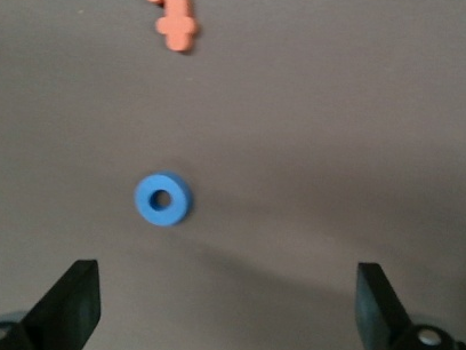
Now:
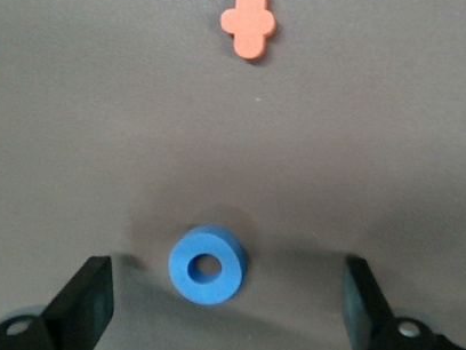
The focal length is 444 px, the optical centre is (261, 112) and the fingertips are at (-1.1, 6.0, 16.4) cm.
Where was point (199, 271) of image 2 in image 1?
[157, 202]
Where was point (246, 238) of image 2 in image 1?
[190, 178]
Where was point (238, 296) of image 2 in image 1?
[187, 219]
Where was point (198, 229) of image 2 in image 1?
[155, 173]
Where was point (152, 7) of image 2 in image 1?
[110, 18]
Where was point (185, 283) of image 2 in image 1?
[146, 210]
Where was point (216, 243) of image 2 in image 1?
[168, 182]
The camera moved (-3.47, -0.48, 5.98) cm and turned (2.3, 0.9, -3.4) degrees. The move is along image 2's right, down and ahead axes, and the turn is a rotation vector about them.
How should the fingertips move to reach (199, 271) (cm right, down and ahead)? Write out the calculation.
In image 1: (157, 202)
Lens distortion: small
With the camera's turn undone = (157, 202) rotated by (-2.3, -0.9, 3.4) degrees = (143, 214)
Parallax in y = 214 - 271 = -57 px
Pixels from centre = 214 - 112 = 102 px
Depth = (focal length × move down - pixels from centre × move ahead) / parallax = (444 × (-0.48) - 102 × 5.98) / (-57) = (-213.12 - 609.96) / (-57) = -823.08 / (-57) = 14.4 cm
Right of the camera = (x - centre x) × depth / focal length = (199 - 261) × 14.4 / 444 = -2.0 cm
Down from the camera = (y - centre y) × depth / focal length = (271 - 112) × 14.4 / 444 = 5.2 cm
Offset = (right, down, depth) - fingertips = (-2.0, 5.2, 14.4) - (-1.1, 6.0, 16.4) = (-0.9, -0.8, -2.0) cm
Is that point where the fingertips would close? maybe
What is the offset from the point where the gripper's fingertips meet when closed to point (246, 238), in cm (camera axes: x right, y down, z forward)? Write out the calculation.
In image 1: (190, 178)
Lens distortion: small
With the camera's turn undone = (190, 178) rotated by (-2.3, -0.9, 3.4) degrees = (178, 192)
Parallax in x = 178 - 246 = -68 px
Pixels from centre = 178 - 261 = -83 px
Depth = (focal length × move right - pixels from centre × move ahead) / parallax = (444 × (-3.47) - (-83) × 5.98) / (-68) = (-1540.68 - (-496.34)) / (-68) = -1044.34 / (-68) = 15.4 cm
Right of the camera = (x - centre x) × depth / focal length = (246 - 261) × 15.4 / 444 = -0.5 cm
Down from the camera = (y - centre y) × depth / focal length = (238 - 112) × 15.4 / 444 = 4.4 cm
Offset = (right, down, depth) - fingertips = (-0.5, 4.4, 15.4) - (-1.1, 6.0, 16.4) = (0.6, -1.6, -1.0) cm
Is that point where the fingertips would close? maybe
